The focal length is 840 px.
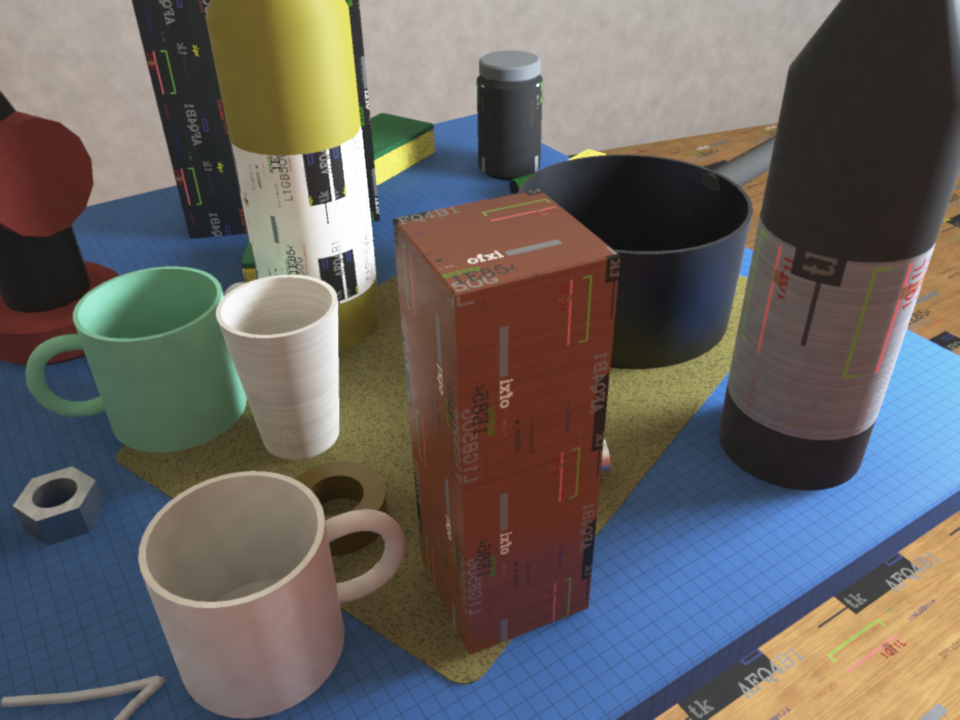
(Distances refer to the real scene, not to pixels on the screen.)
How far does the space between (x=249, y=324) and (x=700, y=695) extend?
3.865ft

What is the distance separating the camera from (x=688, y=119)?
3.423 meters

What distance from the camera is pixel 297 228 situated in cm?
56.3

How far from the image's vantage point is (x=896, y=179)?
38.5 cm

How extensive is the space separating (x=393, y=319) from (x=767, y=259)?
309 millimetres

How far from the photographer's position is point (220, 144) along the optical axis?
73.6 cm

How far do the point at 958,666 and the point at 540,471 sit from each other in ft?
4.679

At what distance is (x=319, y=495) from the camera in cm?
49.1

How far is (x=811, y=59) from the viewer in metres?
0.392

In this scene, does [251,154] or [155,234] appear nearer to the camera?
[251,154]

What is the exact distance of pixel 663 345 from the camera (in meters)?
0.590

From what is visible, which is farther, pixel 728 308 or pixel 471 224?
pixel 728 308

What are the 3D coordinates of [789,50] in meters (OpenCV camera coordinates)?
(1.261, -1.261, 3.405)

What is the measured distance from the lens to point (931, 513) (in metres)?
0.494

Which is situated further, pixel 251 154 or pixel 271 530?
pixel 251 154

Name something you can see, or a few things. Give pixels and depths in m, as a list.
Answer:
- nut (65, 515): 0.470 m
- jar (509, 114): 0.831 m

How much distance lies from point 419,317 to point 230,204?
0.492 meters

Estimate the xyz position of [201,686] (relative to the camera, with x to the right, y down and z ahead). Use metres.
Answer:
(-0.126, 0.148, 0.378)
